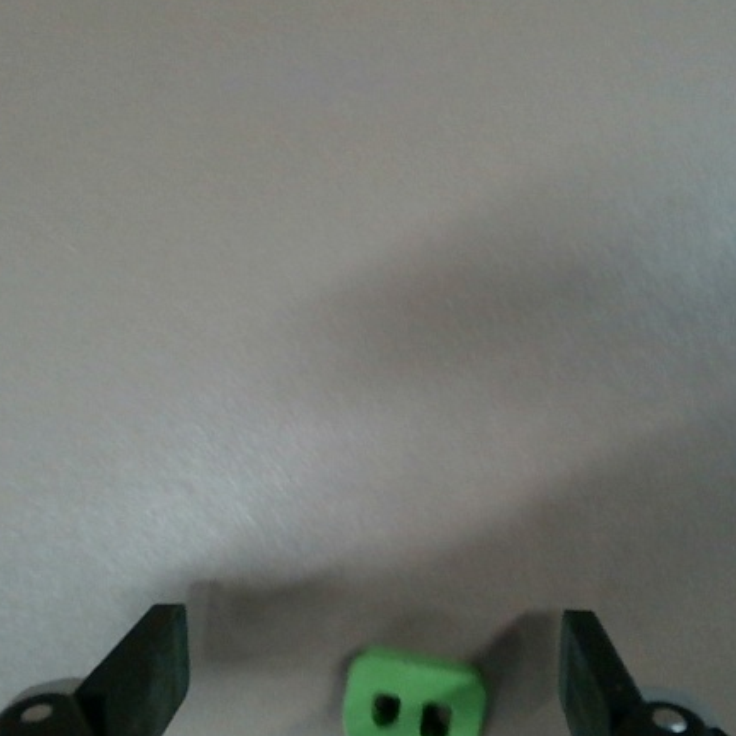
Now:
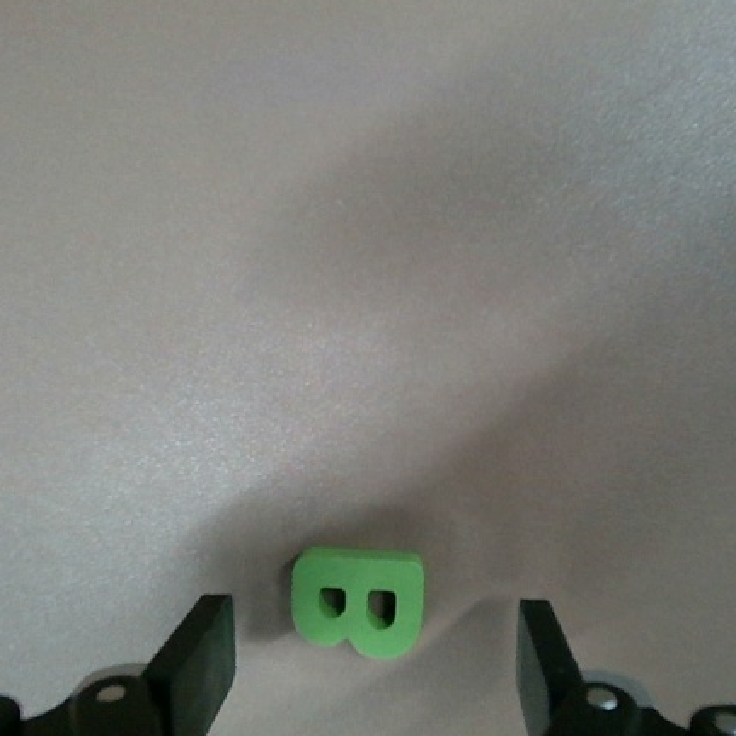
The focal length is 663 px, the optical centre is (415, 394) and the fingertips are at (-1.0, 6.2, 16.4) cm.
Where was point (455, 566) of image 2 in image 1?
[516, 683]
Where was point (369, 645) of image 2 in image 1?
out of view
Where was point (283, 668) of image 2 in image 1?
out of view
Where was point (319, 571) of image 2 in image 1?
[374, 675]
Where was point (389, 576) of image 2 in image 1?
[446, 687]
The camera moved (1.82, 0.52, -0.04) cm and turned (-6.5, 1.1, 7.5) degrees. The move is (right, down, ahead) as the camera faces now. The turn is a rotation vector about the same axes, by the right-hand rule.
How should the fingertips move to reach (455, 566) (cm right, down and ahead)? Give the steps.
Same point in image 1: (516, 683)
Lens distortion: small
Corrected for the turn = (516, 683) rotated by (6.5, -1.1, -7.5) degrees = (530, 583)
Parallax in x = 530 - 455 = 75 px
Pixels from centre = 530 - 415 = 115 px
Depth = (focal length × move right - pixels from centre × move ahead) / parallax = (663 × 1.82 - 115 × (-0.04)) / 75 = (1206.66 - (-4.6)) / 75 = 1211.26 / 75 = 16.2 cm
Right of the camera = (x - centre x) × depth / focal length = (455 - 415) × 16.2 / 663 = 1.0 cm
Down from the camera = (y - centre y) × depth / focal length = (566 - 394) × 16.2 / 663 = 4.2 cm
Offset = (right, down, depth) - fingertips = (1.0, 4.2, 16.2) - (-1.0, 6.2, 16.4) = (2.0, -2.0, -0.2) cm
Is that point where the fingertips would close? no
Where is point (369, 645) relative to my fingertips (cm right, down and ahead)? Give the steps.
Same point in image 1: out of view, so can't triangulate
Estimated depth ≈ 15.7 cm
Right of the camera = (x - centre x) × depth / focal length = (369 - 415) × 15.7 / 663 = -1.1 cm
Down from the camera = (y - centre y) × depth / focal length = (645 - 394) × 15.7 / 663 = 5.9 cm
Offset = (right, down, depth) - fingertips = (-1.1, 5.9, 15.7) - (-1.0, 6.2, 16.4) = (-0.1, -0.3, -0.7) cm
Is that point where the fingertips would close? yes
